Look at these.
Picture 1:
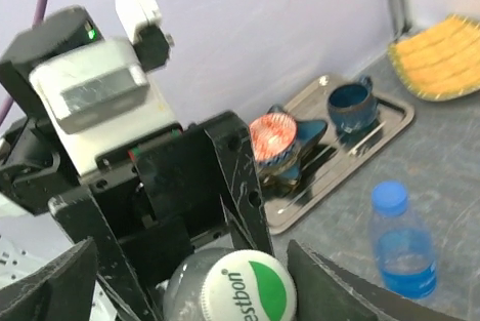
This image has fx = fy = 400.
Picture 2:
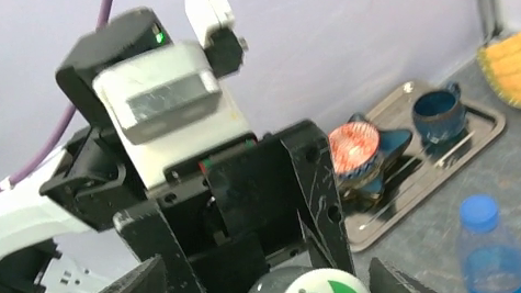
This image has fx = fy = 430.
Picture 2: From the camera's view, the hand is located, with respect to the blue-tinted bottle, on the left.
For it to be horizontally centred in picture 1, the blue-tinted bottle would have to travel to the left.
